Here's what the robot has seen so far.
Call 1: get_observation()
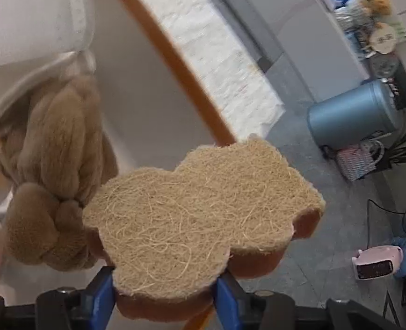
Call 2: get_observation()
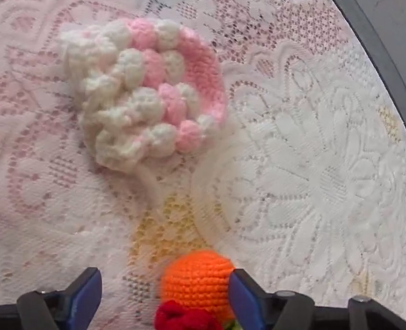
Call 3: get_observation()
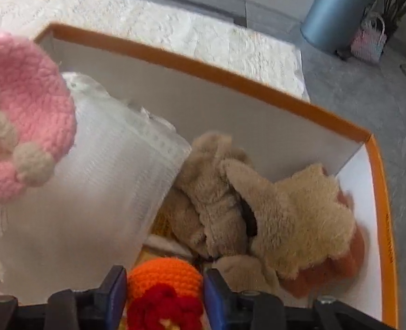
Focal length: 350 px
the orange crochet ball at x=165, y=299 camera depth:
12.3 centimetres
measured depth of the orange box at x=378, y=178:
25.2 centimetres
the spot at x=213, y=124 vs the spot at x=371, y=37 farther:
the spot at x=371, y=37
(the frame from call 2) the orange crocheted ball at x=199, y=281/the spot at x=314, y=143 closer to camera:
the orange crocheted ball at x=199, y=281
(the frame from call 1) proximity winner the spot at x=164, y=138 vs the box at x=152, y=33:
the box at x=152, y=33
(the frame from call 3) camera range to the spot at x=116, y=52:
25.3 centimetres
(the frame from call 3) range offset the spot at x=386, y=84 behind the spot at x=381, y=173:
128.9 centimetres
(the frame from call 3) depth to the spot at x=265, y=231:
19.1 centimetres
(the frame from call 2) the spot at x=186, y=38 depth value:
18.5 centimetres
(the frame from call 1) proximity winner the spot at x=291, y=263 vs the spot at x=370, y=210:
the spot at x=291, y=263
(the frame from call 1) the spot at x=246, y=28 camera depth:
145.0 centimetres
